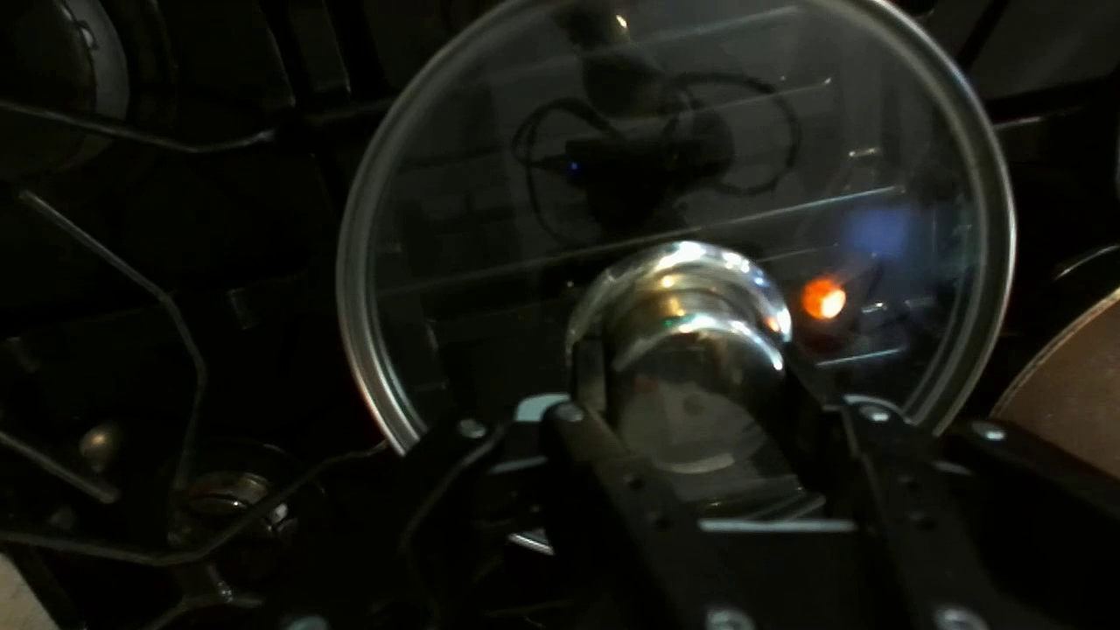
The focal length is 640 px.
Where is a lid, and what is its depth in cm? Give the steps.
Location: (759, 128)
Opposite edges: (342, 229), (1010, 202)
Apparent size = √((1010 − 342)² + (229 − 202)²) = 669 px
Physical size ≈ 17.8 cm
Distance = focal length × physical size ÷ apparent size = 640 × 17.8 ÷ 669 = 17.0 cm
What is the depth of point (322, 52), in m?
0.237
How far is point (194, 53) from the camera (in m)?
0.252
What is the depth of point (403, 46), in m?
0.245
